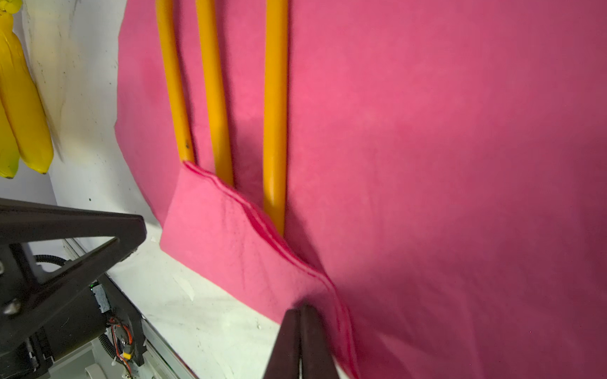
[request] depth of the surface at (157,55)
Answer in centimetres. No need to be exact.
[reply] 12
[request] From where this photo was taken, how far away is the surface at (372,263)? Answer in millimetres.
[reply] 74
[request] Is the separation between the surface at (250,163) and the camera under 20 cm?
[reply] yes
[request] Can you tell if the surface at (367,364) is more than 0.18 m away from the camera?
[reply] no
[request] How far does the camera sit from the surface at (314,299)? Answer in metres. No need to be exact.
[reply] 0.09
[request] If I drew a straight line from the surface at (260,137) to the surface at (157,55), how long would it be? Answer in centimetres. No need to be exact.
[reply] 8
